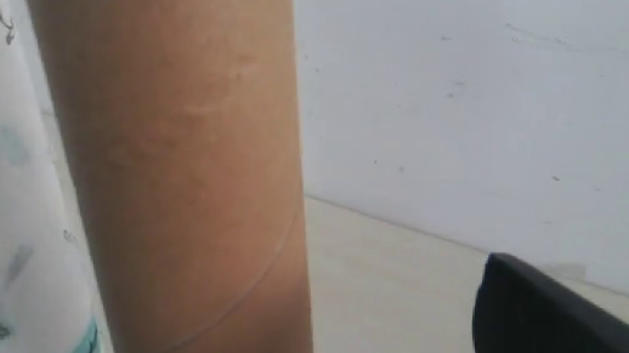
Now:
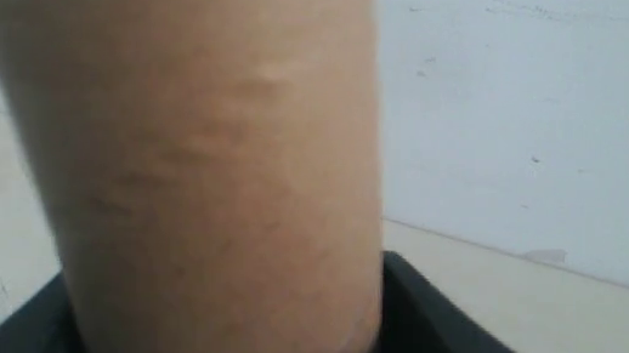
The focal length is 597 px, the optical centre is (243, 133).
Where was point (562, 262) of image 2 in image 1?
[583, 276]
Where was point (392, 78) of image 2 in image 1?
[425, 99]
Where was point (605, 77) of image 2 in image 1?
[619, 103]
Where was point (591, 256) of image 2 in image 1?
[610, 271]
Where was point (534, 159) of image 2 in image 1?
[556, 177]
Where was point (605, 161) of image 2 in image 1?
[621, 181]
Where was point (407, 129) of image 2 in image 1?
[438, 146]
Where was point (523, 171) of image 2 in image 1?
[546, 188]
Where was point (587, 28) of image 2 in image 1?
[601, 58]
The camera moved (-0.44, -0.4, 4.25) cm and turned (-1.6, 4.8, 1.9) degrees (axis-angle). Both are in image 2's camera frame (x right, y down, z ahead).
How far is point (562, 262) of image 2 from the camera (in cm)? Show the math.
Match in image 1: (583, 276)
Lens distortion: small
Corrected for the turn = (583, 276) rotated by (1.6, -4.8, -1.9) degrees = (522, 243)
Shift in x = 522 − 562 = -40 px
Pixels from centre = 522 − 243 = 279 px
Depth = (focal length × move right − pixels from centre × move ahead) / shift = (597 × (-0.44) − 279 × 4.25) / (-40) = (-262.68 − 1185.75) / (-40) = -1448.43 / (-40) = 36.2 cm
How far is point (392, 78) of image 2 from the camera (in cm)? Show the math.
Match in image 1: (425, 99)
Lens distortion: small
Corrected for the turn = (425, 99) rotated by (1.6, -4.8, -1.9) degrees = (370, 78)
Shift in x = 370 − 392 = -22 px
Pixels from centre = 370 − 243 = 127 px
Depth = (focal length × move right − pixels from centre × move ahead) / shift = (597 × (-0.44) − 127 × 4.25) / (-22) = (-262.68 − 539.75) / (-22) = -802.43 / (-22) = 36.5 cm
